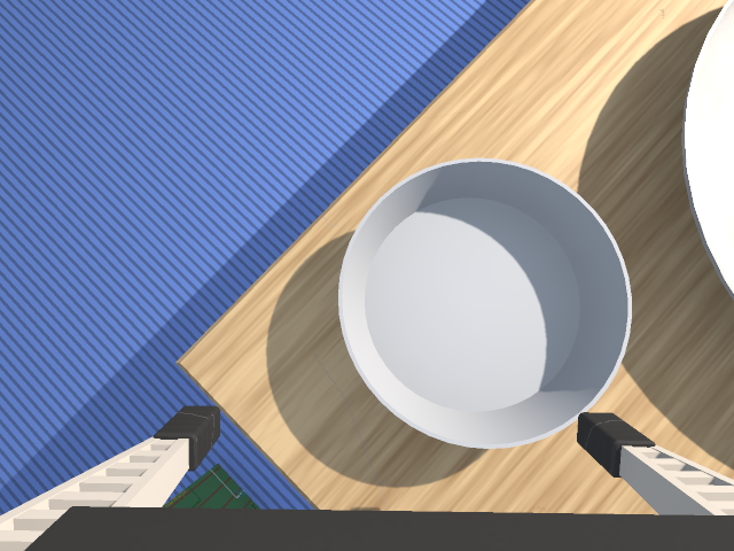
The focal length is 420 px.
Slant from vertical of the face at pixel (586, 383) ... 20 degrees
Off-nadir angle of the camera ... 8 degrees
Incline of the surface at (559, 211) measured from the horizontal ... 70 degrees
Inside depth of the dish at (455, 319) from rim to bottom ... 0.018 m
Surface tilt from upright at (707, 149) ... 61 degrees
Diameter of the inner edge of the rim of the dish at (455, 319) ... 0.091 m
